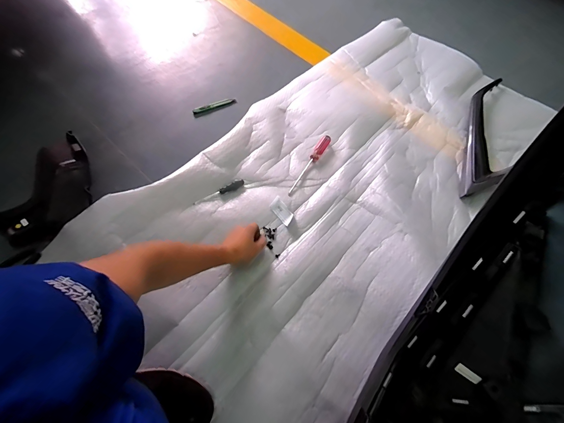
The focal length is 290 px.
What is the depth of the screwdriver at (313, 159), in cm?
82.8
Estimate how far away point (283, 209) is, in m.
0.75
